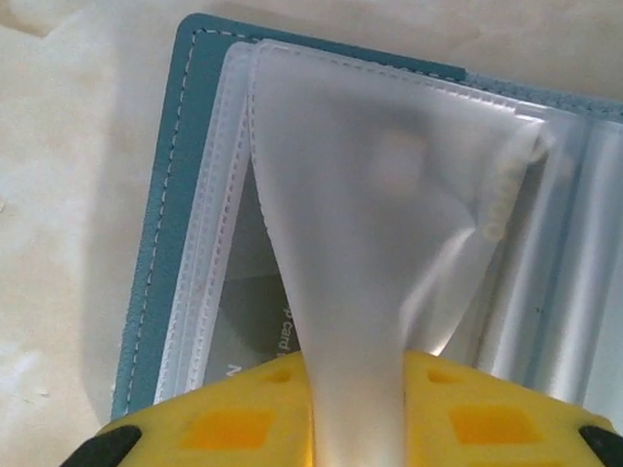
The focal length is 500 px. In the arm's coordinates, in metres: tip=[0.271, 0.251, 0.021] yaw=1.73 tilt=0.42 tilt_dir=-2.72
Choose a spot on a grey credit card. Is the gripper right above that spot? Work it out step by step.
Grey credit card: at (252, 314)
Going straight down, the gripper lands at: (362, 375)
Error right in the image ≈ -0.022 m
Error up in the image ≈ 0.011 m
Image right, in the arm's axes = (cos(yaw), sin(yaw)) = (cos(1.73), sin(1.73)) = (-0.159, 0.987)
Image up, in the arm's axes = (-sin(yaw), cos(yaw)) = (-0.987, -0.159)
Move = error right · image right + error up · image up = -0.022 · (-0.159, 0.987) + 0.011 · (-0.987, -0.159) = (-0.007, -0.023) m
Target = tip + move = (0.271, 0.251) + (-0.007, -0.023) = (0.264, 0.228) m
Distance to move = √((-0.007)² + (-0.023)²) = 0.024 m
Lined up (within 0.02 m)? 0.024 ≥ 0.02, so no
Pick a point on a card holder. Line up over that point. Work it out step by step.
Card holder: at (156, 260)
Going straight down, the gripper lands at: (362, 375)
Error right in the image ≈ -0.044 m
Error up in the image ≈ 0.020 m
Image right, in the arm's axes = (cos(yaw), sin(yaw)) = (cos(1.73), sin(1.73)) = (-0.159, 0.987)
Image up, in the arm's axes = (-sin(yaw), cos(yaw)) = (-0.987, -0.159)
Move = error right · image right + error up · image up = -0.044 · (-0.159, 0.987) + 0.020 · (-0.987, -0.159) = (-0.013, -0.047) m
Target = tip + move = (0.271, 0.251) + (-0.013, -0.047) = (0.258, 0.204) m
Distance to move = √((-0.013)² + (-0.047)²) = 0.049 m
Lined up to begin with (within 0.02 m)? 0.049 ≥ 0.02, so no
